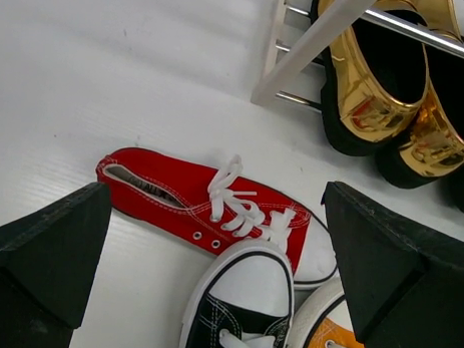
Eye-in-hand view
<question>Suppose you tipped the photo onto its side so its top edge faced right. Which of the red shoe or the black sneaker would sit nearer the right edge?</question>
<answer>The red shoe.</answer>
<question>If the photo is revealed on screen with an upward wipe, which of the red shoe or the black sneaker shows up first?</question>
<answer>The black sneaker.</answer>
